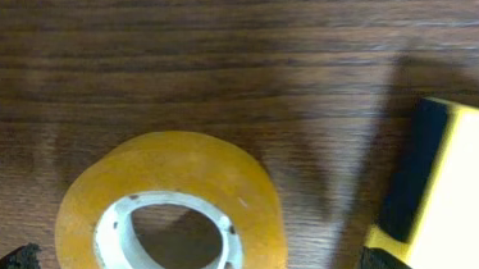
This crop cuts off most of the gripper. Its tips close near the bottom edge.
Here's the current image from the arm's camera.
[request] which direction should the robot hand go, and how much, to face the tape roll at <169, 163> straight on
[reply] left: 0.7 cm, up: 2.1 cm
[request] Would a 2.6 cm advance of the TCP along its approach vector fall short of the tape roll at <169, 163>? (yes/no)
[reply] no
